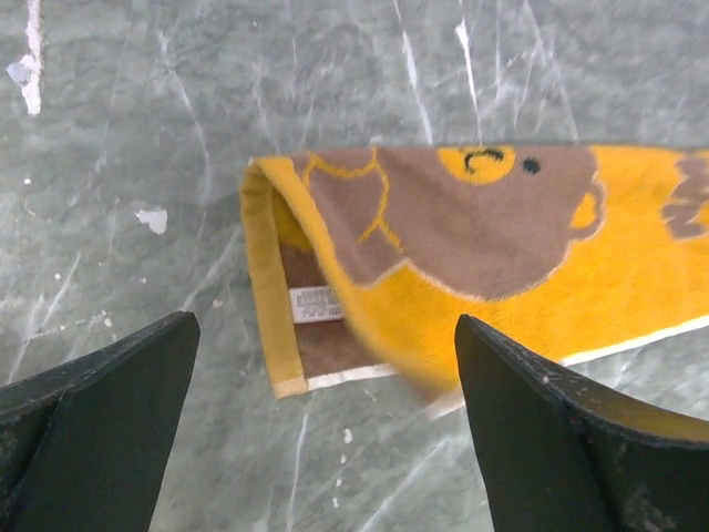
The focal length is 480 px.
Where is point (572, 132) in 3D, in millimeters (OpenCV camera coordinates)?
(139, -85, 308)

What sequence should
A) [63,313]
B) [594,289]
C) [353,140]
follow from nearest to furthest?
[63,313] → [353,140] → [594,289]

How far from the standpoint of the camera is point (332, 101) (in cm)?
25.0

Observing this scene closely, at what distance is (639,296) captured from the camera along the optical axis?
0.30 metres

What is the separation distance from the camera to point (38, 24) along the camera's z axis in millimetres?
204

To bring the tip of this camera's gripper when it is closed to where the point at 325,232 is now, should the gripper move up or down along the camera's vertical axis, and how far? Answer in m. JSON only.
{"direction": "up", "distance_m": 0.034}

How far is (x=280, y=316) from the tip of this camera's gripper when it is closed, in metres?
0.08

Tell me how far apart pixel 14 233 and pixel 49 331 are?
0.141 ft

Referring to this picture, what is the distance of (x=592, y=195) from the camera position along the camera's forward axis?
0.946ft

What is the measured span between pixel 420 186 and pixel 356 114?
52 mm

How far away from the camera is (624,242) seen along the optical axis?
0.30 meters

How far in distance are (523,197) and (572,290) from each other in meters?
0.06

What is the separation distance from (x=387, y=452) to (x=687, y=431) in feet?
0.61

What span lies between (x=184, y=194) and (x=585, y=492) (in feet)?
0.64

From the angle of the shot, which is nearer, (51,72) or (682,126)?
(51,72)

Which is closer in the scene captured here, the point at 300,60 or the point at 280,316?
the point at 280,316

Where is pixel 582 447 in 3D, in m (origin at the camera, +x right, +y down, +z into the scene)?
(0.035, 0.028, 0.073)

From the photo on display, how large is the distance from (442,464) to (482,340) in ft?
0.49

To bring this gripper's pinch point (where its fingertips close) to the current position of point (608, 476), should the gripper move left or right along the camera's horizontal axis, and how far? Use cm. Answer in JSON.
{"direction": "right", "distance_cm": 4.4}

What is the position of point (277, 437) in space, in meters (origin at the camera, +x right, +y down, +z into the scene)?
(-0.036, 0.079, 0.219)

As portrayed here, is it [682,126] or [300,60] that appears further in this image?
[682,126]

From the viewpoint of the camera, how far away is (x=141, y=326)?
0.671 feet

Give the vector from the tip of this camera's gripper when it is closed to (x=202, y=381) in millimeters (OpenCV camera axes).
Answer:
(-58, 33, 61)

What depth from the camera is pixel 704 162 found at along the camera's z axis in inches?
12.55

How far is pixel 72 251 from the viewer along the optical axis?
198 millimetres

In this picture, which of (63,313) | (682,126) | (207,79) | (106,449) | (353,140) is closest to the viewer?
(106,449)

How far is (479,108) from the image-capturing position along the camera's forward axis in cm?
28.4
